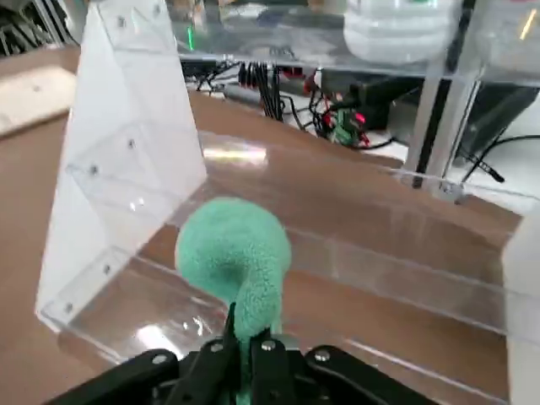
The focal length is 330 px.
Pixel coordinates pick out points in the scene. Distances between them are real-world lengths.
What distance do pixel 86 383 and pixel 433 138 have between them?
1.131 ft

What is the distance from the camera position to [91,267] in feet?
0.975

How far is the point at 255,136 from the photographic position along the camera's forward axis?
0.511 m

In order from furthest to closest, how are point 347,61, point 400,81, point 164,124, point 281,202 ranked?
1. point 400,81
2. point 281,202
3. point 164,124
4. point 347,61

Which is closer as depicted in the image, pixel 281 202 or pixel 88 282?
pixel 88 282

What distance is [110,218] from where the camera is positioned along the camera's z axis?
0.302 m

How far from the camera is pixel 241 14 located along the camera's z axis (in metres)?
0.216

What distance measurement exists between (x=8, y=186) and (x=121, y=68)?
0.320 metres

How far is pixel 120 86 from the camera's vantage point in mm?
276

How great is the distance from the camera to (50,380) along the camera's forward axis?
0.255m

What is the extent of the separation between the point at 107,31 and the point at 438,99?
29.4 cm

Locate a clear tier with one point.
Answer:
(127, 169)

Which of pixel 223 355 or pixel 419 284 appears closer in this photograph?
pixel 223 355

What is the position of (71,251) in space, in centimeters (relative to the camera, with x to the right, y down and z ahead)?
(-16.9, 4.1, 27.4)

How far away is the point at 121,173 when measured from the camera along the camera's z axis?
29.8cm

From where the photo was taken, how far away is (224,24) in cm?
21.8

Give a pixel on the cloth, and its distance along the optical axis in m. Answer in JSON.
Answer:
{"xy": [237, 254], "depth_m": 0.142}

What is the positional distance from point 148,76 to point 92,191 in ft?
0.383

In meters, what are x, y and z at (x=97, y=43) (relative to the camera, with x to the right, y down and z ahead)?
(-0.134, -0.123, 0.249)
